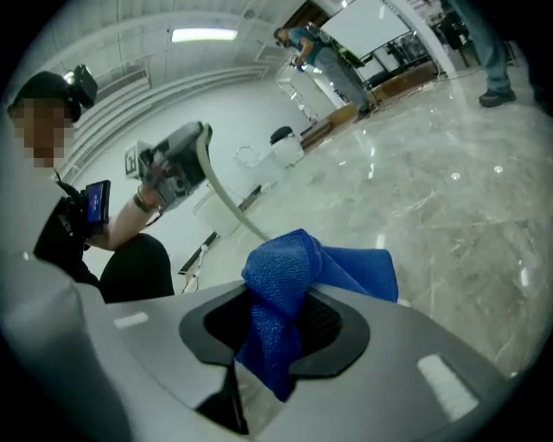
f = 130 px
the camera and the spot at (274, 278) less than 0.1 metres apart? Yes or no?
Yes
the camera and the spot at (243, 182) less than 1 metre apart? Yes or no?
No
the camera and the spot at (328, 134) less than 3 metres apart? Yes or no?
Yes
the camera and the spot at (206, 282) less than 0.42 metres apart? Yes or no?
No
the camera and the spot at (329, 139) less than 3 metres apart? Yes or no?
Yes
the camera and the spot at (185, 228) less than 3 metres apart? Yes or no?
Yes
